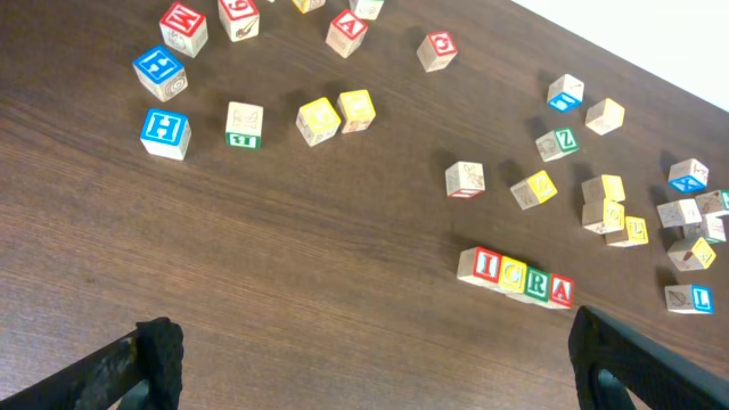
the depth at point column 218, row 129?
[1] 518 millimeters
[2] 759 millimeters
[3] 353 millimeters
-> [3]
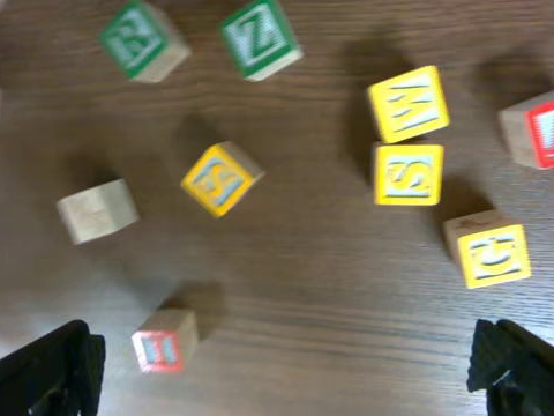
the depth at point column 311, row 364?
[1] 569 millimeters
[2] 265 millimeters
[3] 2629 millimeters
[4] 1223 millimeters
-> [2]
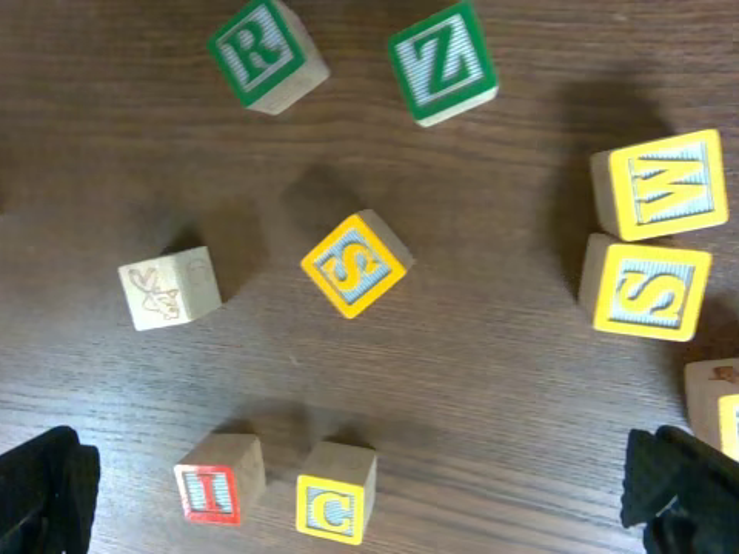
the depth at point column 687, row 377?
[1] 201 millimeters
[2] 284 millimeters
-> [1]
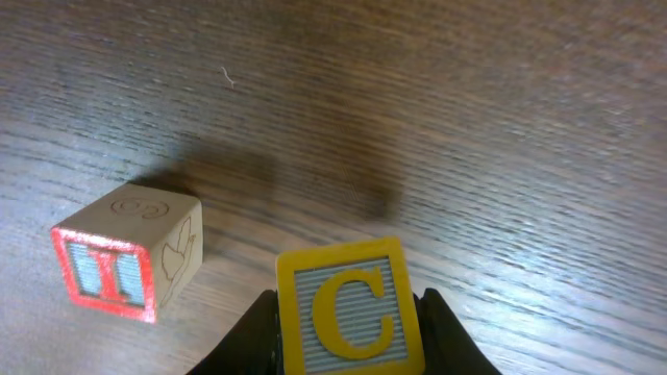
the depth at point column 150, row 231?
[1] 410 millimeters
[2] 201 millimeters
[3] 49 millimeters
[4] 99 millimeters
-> [4]
